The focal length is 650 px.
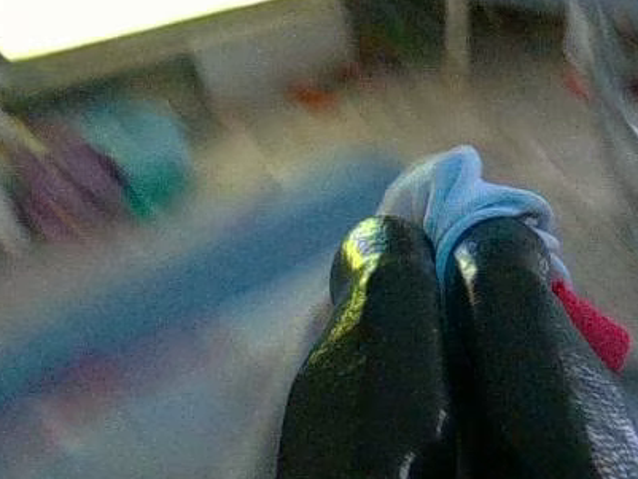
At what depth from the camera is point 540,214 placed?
0.095m

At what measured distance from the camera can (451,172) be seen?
0.307 ft

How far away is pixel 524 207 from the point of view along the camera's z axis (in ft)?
0.286

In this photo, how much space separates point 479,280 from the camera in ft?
0.237

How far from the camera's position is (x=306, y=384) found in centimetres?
6.2

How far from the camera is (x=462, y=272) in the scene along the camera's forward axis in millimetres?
76

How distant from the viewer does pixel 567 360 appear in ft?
0.196

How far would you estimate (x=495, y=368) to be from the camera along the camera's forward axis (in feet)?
0.207

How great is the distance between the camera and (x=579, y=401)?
0.190 ft
